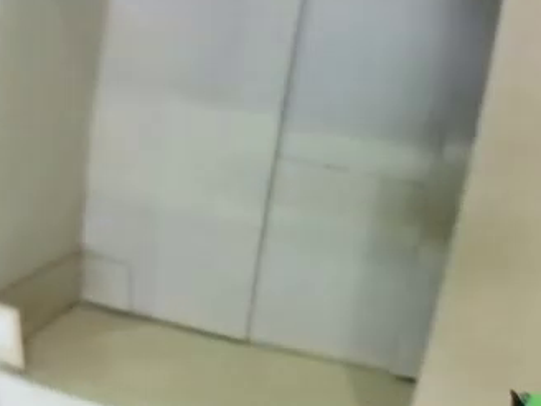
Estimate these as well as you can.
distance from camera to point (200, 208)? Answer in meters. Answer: Approx. 0.378 m
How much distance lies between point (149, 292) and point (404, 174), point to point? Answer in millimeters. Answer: Approx. 186 mm
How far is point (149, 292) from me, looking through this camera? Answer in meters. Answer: Approx. 0.400 m
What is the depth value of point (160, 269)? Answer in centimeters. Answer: Approx. 39.4 cm
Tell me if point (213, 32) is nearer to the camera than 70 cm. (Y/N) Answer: Y
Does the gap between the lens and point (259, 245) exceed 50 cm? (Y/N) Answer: N
